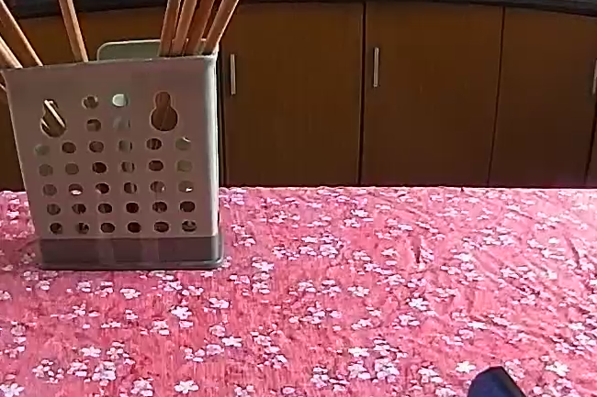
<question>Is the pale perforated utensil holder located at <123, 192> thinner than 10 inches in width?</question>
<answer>yep</answer>
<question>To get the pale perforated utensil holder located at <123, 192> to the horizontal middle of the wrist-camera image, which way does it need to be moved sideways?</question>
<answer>right</answer>
